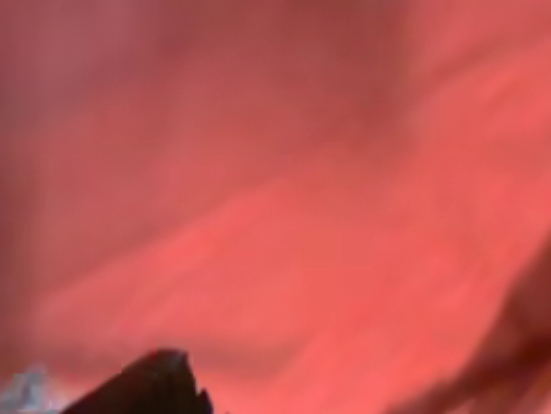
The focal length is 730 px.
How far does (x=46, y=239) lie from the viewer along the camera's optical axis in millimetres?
312

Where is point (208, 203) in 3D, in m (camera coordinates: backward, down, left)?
(-0.266, -0.001, 0.022)

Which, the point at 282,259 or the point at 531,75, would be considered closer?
the point at 531,75

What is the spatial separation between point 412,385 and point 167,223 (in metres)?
0.11

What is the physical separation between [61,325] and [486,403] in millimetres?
181

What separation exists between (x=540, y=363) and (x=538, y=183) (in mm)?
54

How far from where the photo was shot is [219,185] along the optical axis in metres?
0.26

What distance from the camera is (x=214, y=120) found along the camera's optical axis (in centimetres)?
25.7

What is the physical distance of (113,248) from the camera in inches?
11.56

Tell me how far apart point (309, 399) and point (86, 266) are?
0.10m

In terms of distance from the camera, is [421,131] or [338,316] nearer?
[421,131]

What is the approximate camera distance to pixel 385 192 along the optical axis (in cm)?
22.8

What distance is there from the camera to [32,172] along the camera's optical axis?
0.31 meters

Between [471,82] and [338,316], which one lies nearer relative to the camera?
[471,82]

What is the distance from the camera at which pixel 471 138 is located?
0.687ft

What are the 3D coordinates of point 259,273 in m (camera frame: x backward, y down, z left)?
(-0.260, 0.023, 0.004)

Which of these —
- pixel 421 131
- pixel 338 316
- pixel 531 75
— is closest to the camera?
pixel 531 75

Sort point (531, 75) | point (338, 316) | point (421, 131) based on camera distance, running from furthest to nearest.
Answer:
1. point (338, 316)
2. point (421, 131)
3. point (531, 75)

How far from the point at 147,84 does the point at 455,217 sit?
0.12 m

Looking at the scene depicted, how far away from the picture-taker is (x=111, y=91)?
27.8cm

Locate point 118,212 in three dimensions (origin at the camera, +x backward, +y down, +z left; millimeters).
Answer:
(-289, 3, 56)

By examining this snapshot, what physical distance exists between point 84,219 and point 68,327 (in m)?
0.05

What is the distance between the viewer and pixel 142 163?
278 mm
